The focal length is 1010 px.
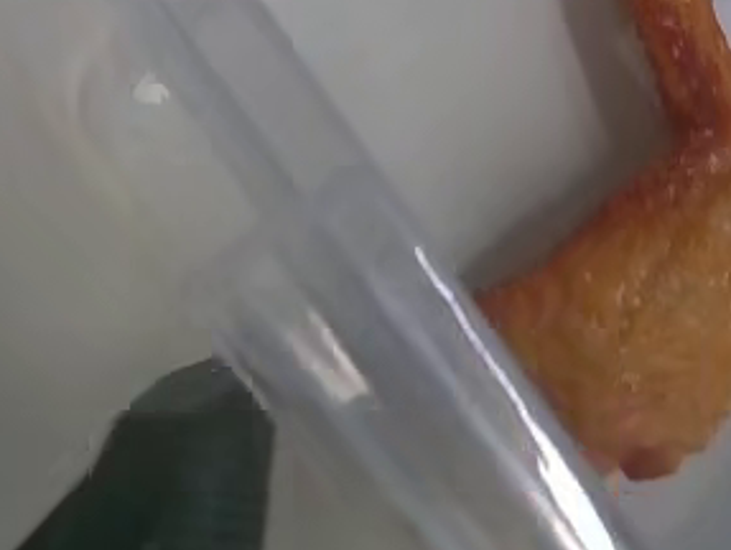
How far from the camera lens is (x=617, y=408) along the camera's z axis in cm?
12.4

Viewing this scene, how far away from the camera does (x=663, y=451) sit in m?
0.126

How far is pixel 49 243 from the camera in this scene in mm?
119

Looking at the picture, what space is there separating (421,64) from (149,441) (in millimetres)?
79

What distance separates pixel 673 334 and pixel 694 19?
0.052 m

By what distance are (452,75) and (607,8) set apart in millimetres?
30

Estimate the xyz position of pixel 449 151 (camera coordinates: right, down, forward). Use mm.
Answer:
(12, -17, 141)

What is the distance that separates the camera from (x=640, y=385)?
4.92 inches

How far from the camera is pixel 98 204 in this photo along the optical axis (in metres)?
0.122

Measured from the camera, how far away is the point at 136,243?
12.2cm

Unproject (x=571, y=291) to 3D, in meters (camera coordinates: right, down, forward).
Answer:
(0.027, 0.002, 0.127)

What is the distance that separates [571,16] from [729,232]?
0.042 m

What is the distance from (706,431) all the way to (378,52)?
0.224 ft

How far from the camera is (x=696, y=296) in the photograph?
5.11 inches

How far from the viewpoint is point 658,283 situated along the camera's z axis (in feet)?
0.423

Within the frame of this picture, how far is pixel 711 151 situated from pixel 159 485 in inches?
3.80

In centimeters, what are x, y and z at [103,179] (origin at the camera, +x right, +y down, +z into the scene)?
(-3.1, -1.1, 12.2)

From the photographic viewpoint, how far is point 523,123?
14.5cm
